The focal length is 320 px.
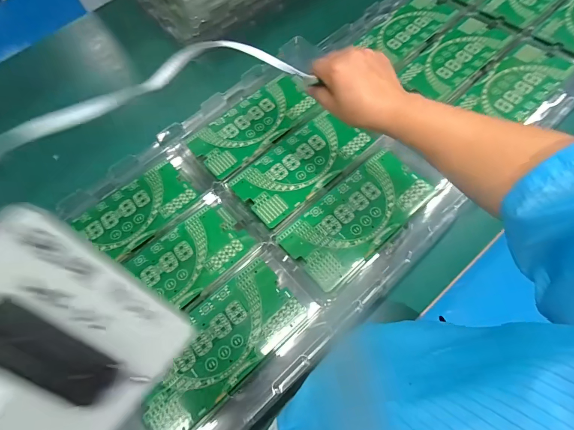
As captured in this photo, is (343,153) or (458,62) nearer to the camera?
(343,153)

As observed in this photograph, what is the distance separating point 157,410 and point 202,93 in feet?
2.379

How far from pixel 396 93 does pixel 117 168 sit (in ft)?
1.619

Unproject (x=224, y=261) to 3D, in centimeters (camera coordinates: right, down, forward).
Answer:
(-9.6, 7.2, 48.7)

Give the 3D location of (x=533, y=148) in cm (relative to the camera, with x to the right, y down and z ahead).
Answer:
(20.6, -5.6, 26.4)

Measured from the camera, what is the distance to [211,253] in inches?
19.35

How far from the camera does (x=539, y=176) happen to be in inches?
9.81

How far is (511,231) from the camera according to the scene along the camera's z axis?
27.9 centimetres

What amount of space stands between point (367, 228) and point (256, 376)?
259mm

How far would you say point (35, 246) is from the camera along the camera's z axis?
5.74 inches

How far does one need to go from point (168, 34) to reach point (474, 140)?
0.805m

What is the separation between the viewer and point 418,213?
48.6 centimetres

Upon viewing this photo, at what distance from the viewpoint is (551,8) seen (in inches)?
25.65

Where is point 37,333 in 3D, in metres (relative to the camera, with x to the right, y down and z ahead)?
(-0.114, 0.054, 0.145)

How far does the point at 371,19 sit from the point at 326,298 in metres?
0.624

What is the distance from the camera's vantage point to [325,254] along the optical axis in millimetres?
468

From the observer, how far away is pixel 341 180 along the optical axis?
1.708 ft

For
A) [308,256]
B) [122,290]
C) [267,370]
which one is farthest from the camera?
[308,256]

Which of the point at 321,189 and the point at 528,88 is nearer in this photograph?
the point at 321,189

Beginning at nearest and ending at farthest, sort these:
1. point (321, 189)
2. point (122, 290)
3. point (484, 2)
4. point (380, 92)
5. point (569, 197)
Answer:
point (122, 290) → point (569, 197) → point (380, 92) → point (321, 189) → point (484, 2)

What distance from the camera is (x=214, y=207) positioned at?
529mm

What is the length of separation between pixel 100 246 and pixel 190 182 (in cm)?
18.1
